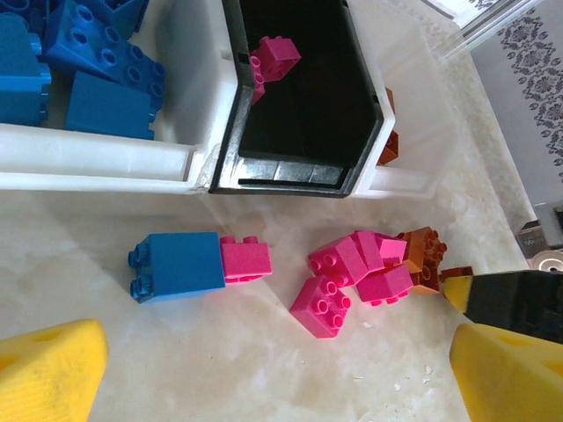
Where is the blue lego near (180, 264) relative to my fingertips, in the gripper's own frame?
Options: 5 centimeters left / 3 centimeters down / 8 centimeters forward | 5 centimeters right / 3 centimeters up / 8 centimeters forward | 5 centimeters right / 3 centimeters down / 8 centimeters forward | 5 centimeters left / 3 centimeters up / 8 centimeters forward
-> 5 centimeters left / 3 centimeters down / 8 centimeters forward
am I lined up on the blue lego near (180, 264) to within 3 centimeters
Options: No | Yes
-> No
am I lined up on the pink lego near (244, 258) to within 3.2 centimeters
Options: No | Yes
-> No
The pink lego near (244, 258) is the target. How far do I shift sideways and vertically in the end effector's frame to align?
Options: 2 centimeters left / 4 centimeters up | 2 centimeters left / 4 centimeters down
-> 2 centimeters left / 4 centimeters down
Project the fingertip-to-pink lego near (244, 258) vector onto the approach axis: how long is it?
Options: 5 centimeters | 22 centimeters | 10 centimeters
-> 10 centimeters
